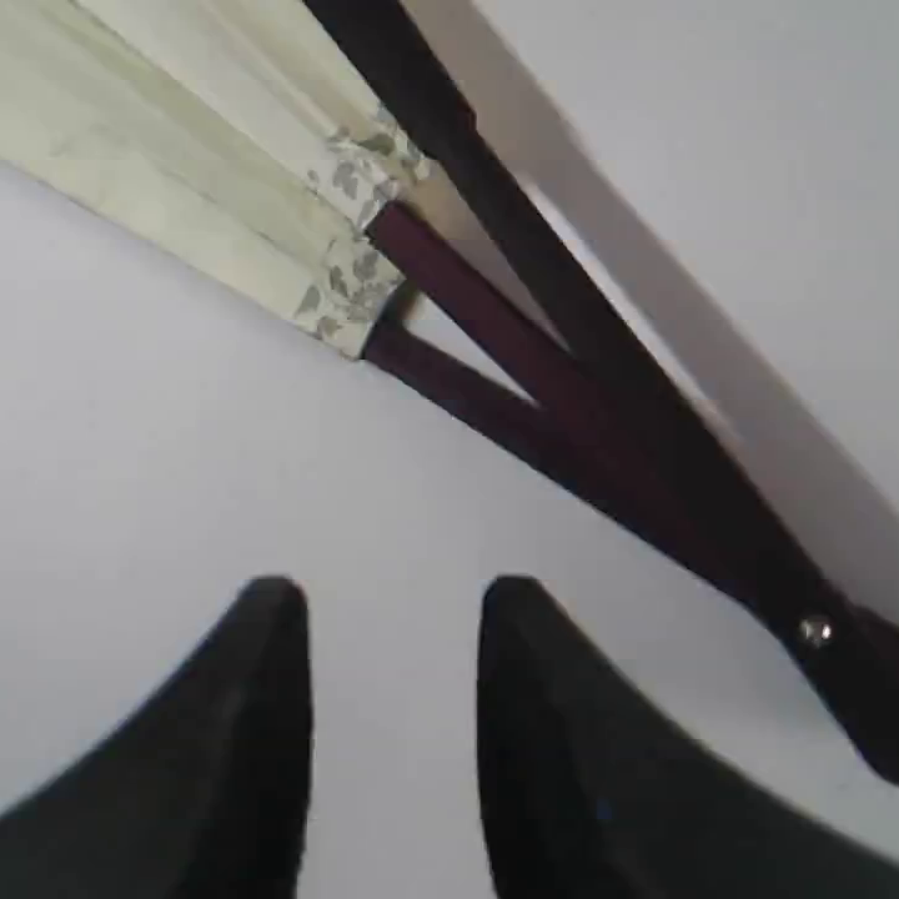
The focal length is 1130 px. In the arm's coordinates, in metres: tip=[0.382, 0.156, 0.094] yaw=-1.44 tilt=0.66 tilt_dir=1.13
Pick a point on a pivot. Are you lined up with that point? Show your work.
Pivot: pixel (814, 631)
Spot straight below the gripper: (675, 555)
Error right in the picture ~ 0.027 m
Error up in the picture ~ -0.006 m
Picture right, in the arm's axes = (cos(yaw), sin(yaw)) = (cos(-1.44), sin(-1.44)) = (0.130, -0.991)
Picture up, in the arm's axes = (-sin(yaw), cos(yaw)) = (0.991, 0.130)
Move = error right * picture right + error up * picture up = 0.027 * (0.130, -0.991) + (-0.006) * (0.991, 0.130) = (-0.002, -0.028) m
Target = tip + move = (0.382, 0.156) + (-0.002, -0.028) = (0.380, 0.128) m
Distance to move = sqrt((-0.002)**2 + (-0.028)**2) = 0.028 m
Lined up (within 0.02 m)? 0.028 >= 0.02, so no
